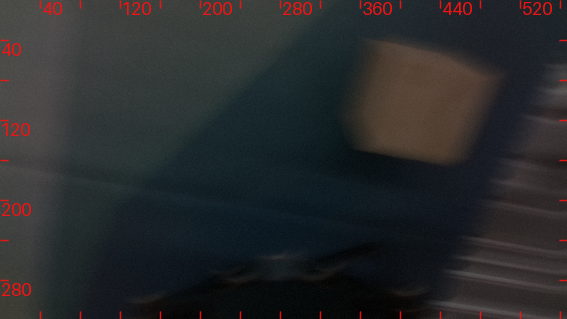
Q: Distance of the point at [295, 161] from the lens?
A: 12.4 inches
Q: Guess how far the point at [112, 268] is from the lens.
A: 14.0 inches
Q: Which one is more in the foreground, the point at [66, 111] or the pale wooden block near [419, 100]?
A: The pale wooden block near [419, 100]
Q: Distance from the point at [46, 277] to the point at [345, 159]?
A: 11.2 inches
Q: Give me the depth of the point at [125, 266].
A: 14.0 inches
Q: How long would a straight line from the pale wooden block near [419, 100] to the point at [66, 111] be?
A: 9.6 inches
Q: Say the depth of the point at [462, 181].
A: 12.9 inches
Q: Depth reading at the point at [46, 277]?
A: 14.2 inches
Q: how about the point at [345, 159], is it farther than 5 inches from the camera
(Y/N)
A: Y
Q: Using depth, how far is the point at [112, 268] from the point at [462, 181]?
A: 12.1 inches
